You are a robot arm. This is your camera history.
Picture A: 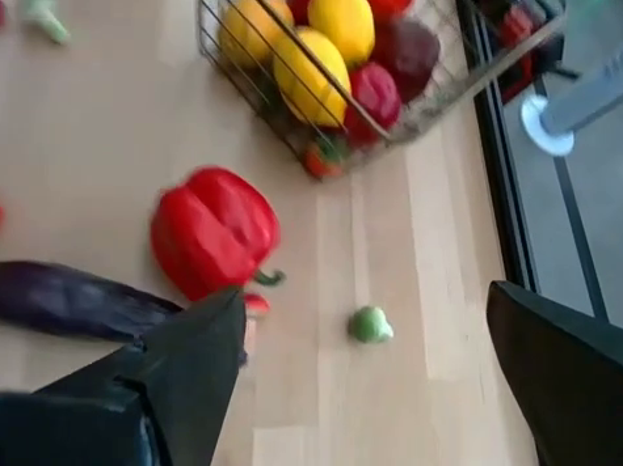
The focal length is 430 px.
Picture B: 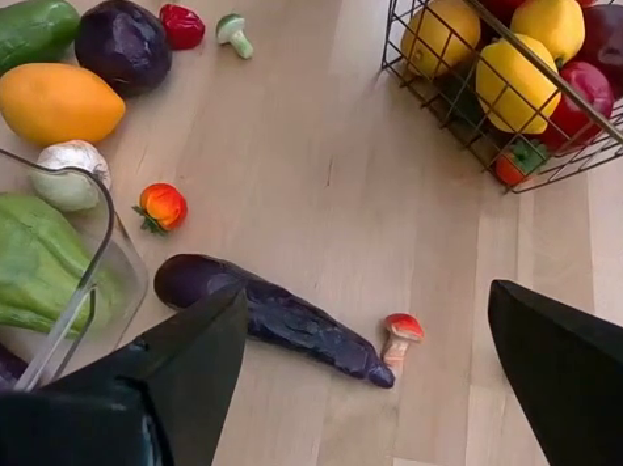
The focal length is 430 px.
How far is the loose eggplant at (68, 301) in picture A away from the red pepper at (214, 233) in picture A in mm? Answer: Roughly 90 millimetres
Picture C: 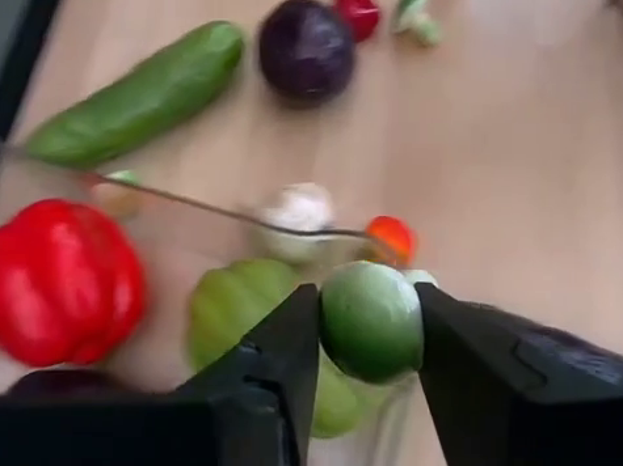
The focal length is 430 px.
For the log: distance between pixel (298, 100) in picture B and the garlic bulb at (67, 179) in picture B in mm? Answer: Roughly 185 millimetres
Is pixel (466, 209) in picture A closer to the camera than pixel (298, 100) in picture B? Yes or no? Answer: No
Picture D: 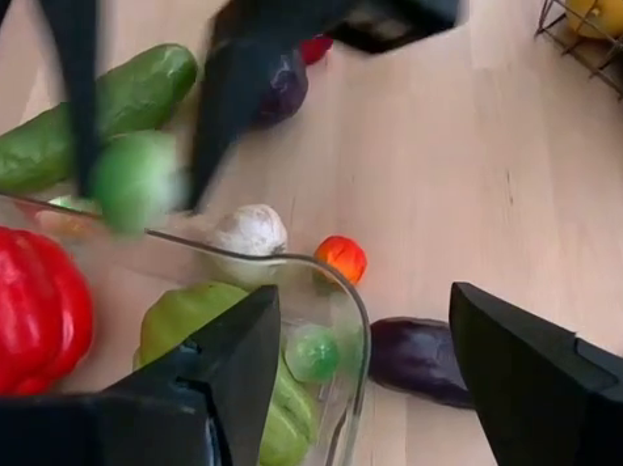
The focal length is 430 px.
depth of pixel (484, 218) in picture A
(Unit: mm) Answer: Roughly 423 millimetres
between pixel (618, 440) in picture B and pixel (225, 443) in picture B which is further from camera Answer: Pixel (225, 443) in picture B
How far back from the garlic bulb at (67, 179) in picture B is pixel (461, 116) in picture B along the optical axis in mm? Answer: Roughly 96 millimetres
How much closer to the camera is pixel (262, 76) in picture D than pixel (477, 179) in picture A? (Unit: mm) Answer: 314 millimetres
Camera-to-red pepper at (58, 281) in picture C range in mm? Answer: Roughly 209 millimetres
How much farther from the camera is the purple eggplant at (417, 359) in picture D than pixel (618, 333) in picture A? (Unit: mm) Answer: 135 millimetres
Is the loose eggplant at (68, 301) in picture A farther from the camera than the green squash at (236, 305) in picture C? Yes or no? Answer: Yes
